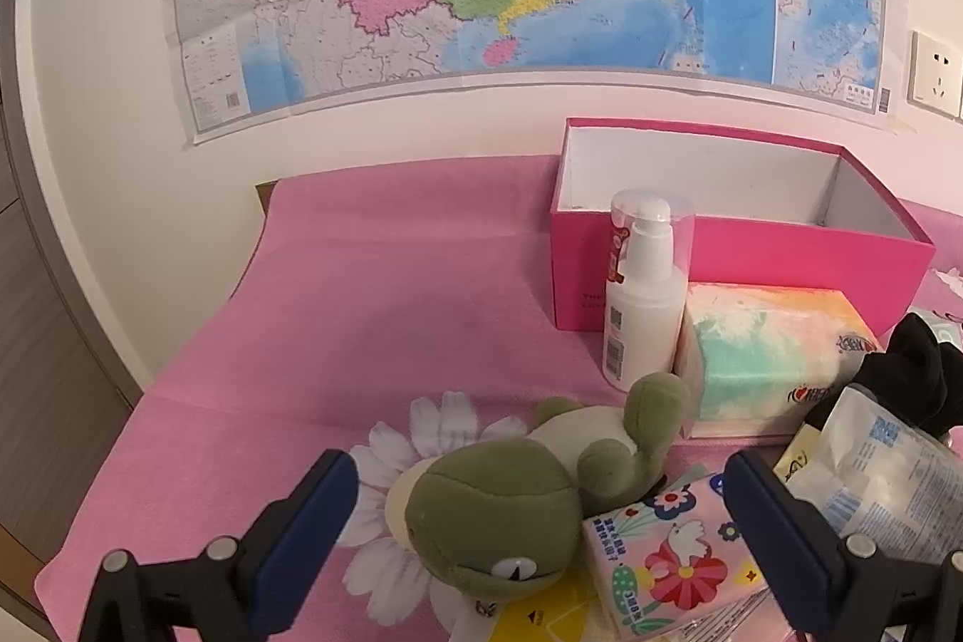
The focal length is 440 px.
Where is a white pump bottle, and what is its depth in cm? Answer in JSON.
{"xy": [642, 296], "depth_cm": 21.9}
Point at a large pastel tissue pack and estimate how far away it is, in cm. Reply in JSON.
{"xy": [761, 360], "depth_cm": 19.8}
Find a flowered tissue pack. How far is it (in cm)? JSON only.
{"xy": [669, 559], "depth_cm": 13.3}
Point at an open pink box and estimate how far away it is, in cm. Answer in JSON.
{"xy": [734, 254], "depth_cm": 24.4}
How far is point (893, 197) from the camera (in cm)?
25.9
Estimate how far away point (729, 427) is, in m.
0.214
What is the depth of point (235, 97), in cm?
42.2
